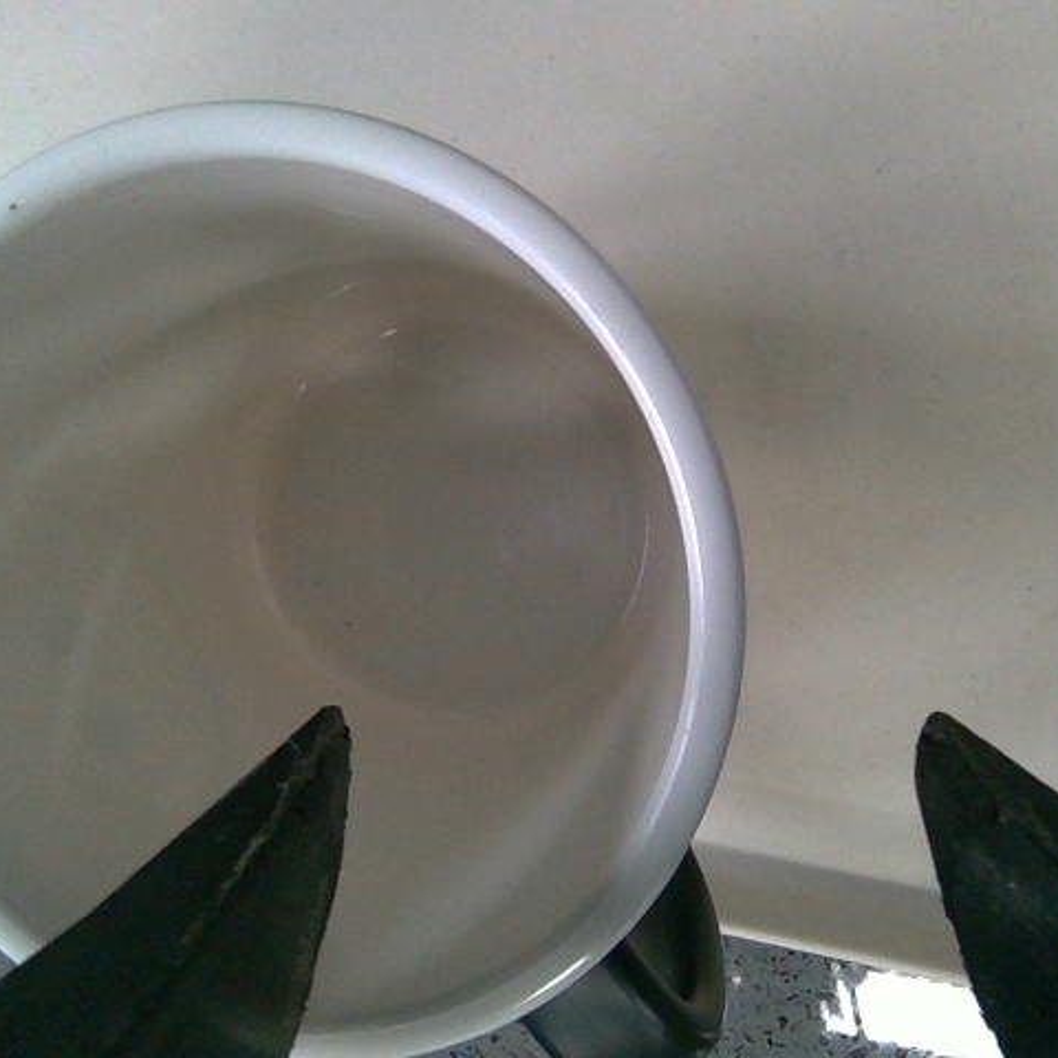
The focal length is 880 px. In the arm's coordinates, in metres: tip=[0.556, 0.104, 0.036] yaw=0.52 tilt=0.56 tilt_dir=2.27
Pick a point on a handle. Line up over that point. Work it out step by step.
Handle: at (651, 1001)
Spot straight below the gripper: (625, 736)
Error right in the image ≈ 0.004 m
Error up in the image ≈ -0.029 m
Image right, in the arm's axes = (cos(yaw), sin(yaw)) = (cos(0.52), sin(0.52)) = (0.868, 0.497)
Image up, in the arm's axes = (-sin(yaw), cos(yaw)) = (-0.497, 0.868)
Move = error right × image right + error up × image up = 0.004 × (0.868, 0.497) + (-0.029) × (-0.497, 0.868) = (0.018, -0.023) m
Goal = tip + move = (0.556, 0.104) + (0.018, -0.023) = (0.574, 0.081) m
Length of the move = √(0.018² + (-0.023)²) = 0.029 m
Lined up to begin with (within 0.02 m)? 0.029 ≥ 0.02, so no
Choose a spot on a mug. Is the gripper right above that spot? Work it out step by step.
Mug: at (258, 417)
Spot straight below the gripper: (625, 736)
Error right in the image ≈ -0.070 m
Error up in the image ≈ 0.046 m
Image right, in the arm's axes = (cos(yaw), sin(yaw)) = (cos(0.52), sin(0.52)) = (0.868, 0.497)
Image up, in the arm's axes = (-sin(yaw), cos(yaw)) = (-0.497, 0.868)
Move = error right × image right + error up × image up = -0.070 × (0.868, 0.497) + 0.046 × (-0.497, 0.868) = (-0.084, 0.005) m
Goal = tip + move = (0.556, 0.104) + (-0.084, 0.005) = (0.472, 0.109) m
Length of the move = √((-0.084)² + 0.005²) = 0.084 m
Lined up (within 0.02 m)? 0.084 ≥ 0.02, so no
